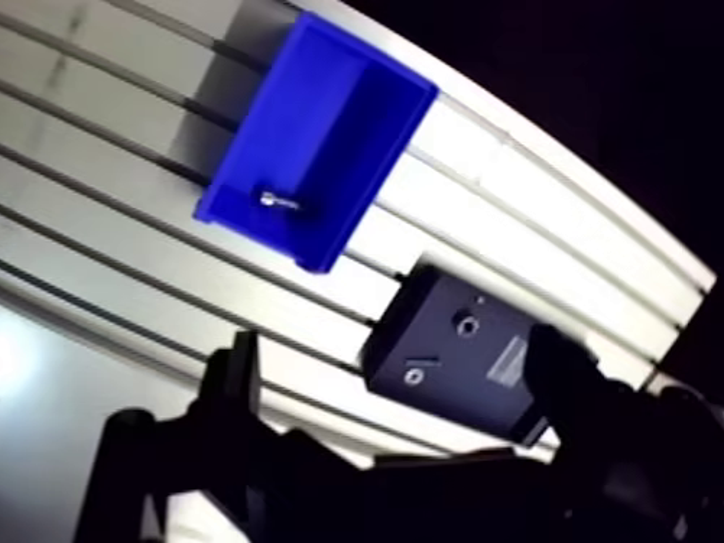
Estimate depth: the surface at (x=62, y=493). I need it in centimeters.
It's 51 cm away.
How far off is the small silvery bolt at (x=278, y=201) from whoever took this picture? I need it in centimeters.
42 cm.
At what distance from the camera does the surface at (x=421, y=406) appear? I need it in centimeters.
It's about 53 cm away.
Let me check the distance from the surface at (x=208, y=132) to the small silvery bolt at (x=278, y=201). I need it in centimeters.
It comes to 8 cm.
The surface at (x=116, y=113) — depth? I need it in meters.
Looks like 0.38 m.
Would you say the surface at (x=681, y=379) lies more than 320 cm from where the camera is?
no
